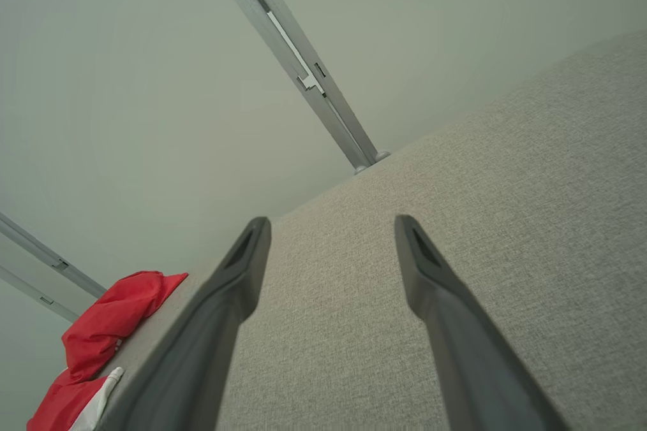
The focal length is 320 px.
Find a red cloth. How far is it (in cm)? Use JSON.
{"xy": [133, 299], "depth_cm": 49.5}
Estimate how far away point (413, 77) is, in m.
0.643
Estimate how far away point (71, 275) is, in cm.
89.1
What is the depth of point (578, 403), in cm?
14.4
